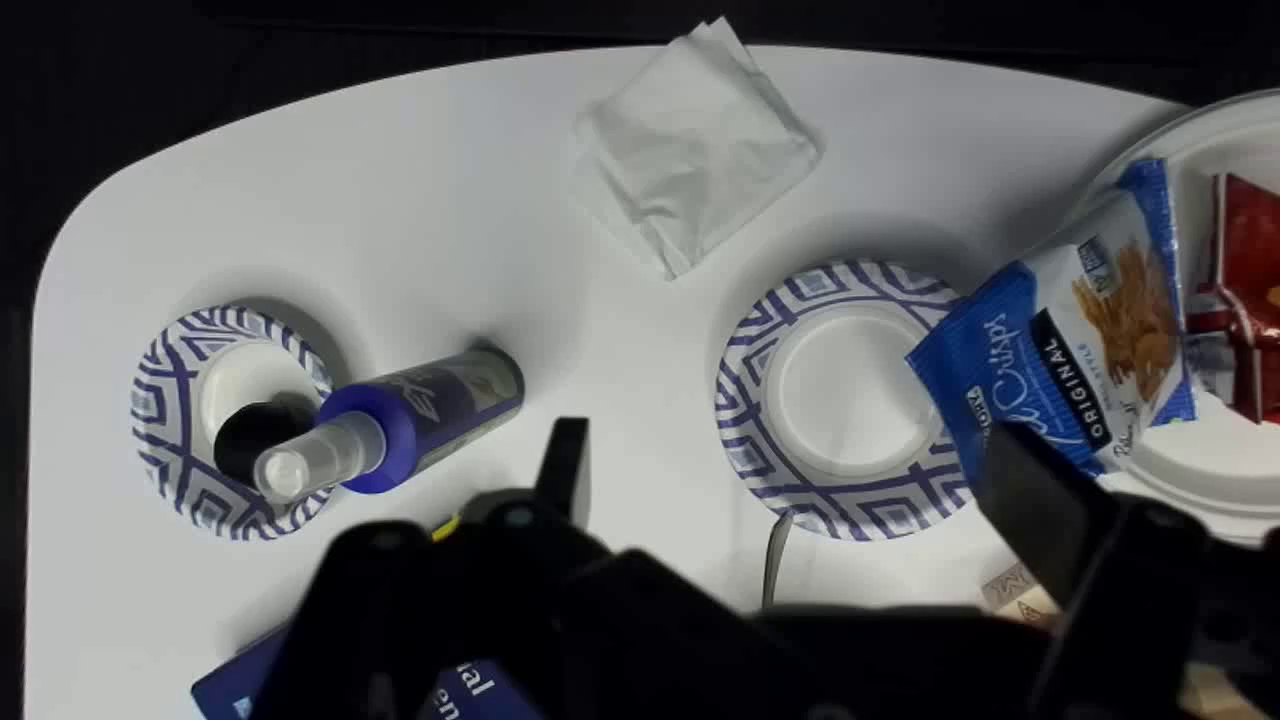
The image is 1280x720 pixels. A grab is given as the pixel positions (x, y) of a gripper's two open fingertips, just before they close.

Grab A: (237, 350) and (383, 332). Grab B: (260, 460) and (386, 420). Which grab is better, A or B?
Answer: B

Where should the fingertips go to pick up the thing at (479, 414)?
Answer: [[322, 375], [334, 532]]

